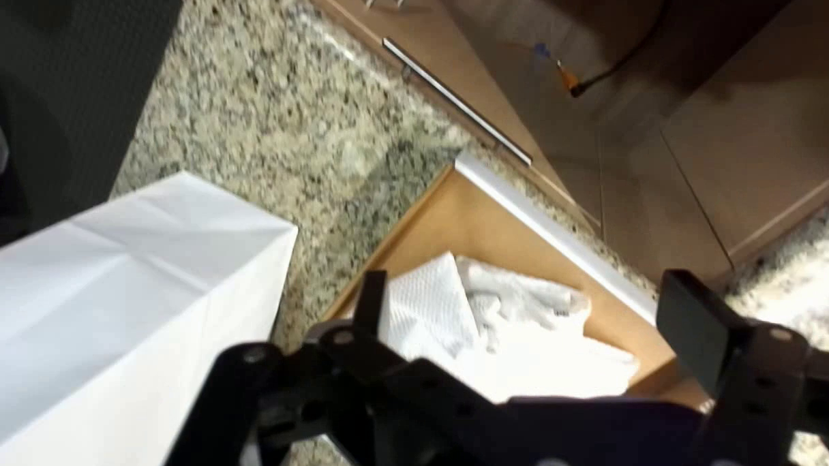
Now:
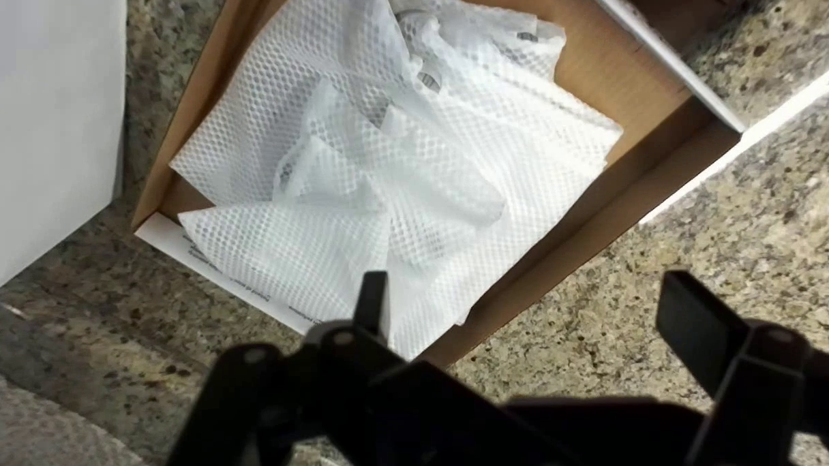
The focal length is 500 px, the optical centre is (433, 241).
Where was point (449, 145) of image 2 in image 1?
[505, 376]
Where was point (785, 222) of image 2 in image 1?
hidden
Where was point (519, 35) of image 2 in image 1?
[555, 312]
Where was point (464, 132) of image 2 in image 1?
[516, 369]
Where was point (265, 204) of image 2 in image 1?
hidden
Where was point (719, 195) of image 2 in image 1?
hidden
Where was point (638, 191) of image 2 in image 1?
hidden
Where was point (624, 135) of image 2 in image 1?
[642, 365]
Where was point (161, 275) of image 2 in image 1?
hidden
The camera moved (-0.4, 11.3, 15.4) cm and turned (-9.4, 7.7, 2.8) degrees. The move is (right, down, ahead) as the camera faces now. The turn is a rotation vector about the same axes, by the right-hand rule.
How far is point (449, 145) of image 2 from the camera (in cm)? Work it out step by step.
In image 1: (505, 376)
Lens distortion: small
Without the rotation = (505, 376) rotated by (9.4, -7.7, -2.8) degrees = (440, 288)
Shift in y = 288 - 145 = 143 px
Pixels from centre = 288 - 241 = 47 px
Depth = (focal length * move down - pixels from centre * move ahead) / shift = (500 * 11.3 - 47 * 15.4) / 143 = (5650 - 723.8) / 143 = 4926.2 / 143 = 34.4 cm
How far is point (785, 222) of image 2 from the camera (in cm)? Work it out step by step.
In image 1: hidden, so can't triangulate
Depth ~ 41.4 cm
